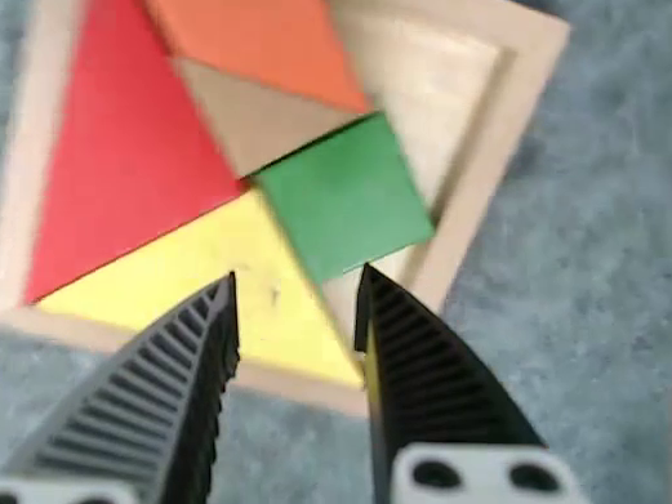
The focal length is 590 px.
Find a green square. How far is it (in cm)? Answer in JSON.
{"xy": [347, 197], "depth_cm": 14.4}
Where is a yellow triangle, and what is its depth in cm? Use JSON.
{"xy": [258, 272], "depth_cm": 15.2}
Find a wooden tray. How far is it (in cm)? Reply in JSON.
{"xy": [530, 65], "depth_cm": 12.8}
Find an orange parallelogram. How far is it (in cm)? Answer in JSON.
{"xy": [239, 16], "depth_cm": 12.6}
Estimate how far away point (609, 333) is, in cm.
15.9
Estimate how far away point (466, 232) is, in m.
0.145
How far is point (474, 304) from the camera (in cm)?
15.7
